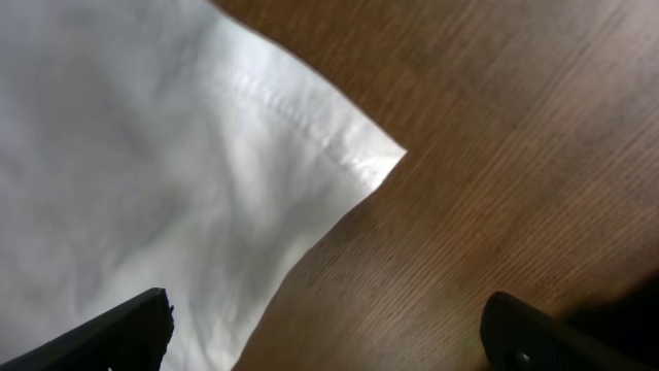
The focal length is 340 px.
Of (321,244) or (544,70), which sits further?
(321,244)

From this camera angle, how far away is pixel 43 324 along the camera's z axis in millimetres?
201

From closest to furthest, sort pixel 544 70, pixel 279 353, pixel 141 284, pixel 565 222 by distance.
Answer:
pixel 544 70
pixel 565 222
pixel 141 284
pixel 279 353

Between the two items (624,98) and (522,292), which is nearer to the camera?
(624,98)

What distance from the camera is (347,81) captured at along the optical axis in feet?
0.377

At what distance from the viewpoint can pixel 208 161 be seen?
0.435 feet

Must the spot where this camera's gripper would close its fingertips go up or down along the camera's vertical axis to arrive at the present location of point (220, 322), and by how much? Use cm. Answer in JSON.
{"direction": "down", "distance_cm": 4.0}

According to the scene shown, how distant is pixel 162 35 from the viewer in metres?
0.113

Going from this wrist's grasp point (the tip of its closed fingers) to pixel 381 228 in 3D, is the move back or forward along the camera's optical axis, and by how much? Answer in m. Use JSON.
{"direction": "forward", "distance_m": 0.048}

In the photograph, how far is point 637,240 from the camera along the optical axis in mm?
132

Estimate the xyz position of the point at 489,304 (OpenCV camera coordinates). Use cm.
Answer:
(4.5, 3.3, 9.2)

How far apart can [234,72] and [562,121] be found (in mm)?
114

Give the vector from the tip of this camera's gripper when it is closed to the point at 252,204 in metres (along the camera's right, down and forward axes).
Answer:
(-0.031, -0.026, 0.045)

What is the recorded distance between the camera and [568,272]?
0.144 m

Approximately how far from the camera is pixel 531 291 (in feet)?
0.495

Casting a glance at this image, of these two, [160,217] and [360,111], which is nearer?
[360,111]

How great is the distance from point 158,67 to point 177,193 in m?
0.051

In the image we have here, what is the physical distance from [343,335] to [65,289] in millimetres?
155

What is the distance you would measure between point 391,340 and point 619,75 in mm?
150

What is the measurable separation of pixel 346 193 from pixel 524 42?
0.258 ft

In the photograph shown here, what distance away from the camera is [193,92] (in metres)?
0.121

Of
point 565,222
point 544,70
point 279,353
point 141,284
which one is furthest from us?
point 279,353

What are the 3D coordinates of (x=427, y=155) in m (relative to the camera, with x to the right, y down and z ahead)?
(0.038, -0.011, 0.125)

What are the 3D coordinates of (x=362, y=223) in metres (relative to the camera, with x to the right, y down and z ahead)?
(0.016, 0.017, 0.143)

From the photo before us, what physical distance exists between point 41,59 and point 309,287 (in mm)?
142

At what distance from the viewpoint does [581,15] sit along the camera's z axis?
0.322 ft

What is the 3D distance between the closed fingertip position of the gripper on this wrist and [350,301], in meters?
0.076
